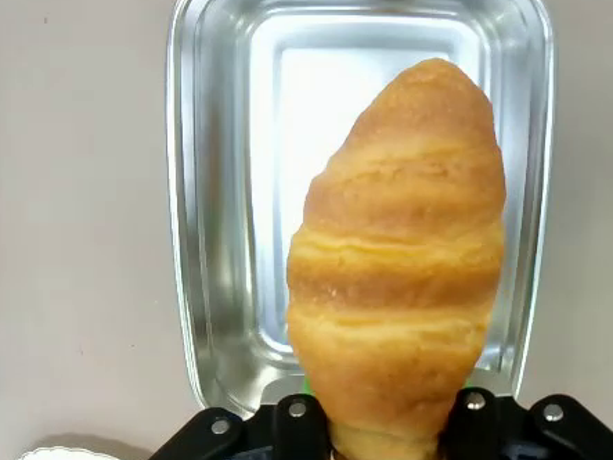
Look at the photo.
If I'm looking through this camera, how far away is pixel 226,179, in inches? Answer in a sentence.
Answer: From where the picture was taken, pixel 226,179 is about 7.8 in away.
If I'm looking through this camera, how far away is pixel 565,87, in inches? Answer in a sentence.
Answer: From where the picture was taken, pixel 565,87 is about 7.5 in away.
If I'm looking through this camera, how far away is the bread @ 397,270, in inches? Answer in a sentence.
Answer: From where the picture was taken, the bread @ 397,270 is about 4.1 in away.
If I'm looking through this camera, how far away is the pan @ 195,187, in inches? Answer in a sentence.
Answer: From where the picture was taken, the pan @ 195,187 is about 7.0 in away.
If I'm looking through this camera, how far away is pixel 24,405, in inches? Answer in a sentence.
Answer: From where the picture was taken, pixel 24,405 is about 11.3 in away.
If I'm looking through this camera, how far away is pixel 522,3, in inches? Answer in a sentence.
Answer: From where the picture was taken, pixel 522,3 is about 5.4 in away.
